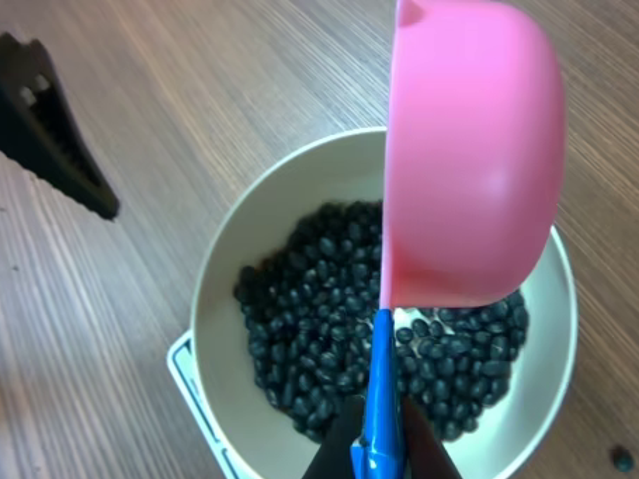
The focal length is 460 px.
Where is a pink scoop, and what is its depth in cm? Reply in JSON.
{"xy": [478, 128], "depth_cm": 9.2}
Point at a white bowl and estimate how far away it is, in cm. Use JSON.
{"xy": [330, 170], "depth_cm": 24.7}
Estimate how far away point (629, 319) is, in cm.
26.1
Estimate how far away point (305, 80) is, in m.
0.357
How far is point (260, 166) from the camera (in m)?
0.346
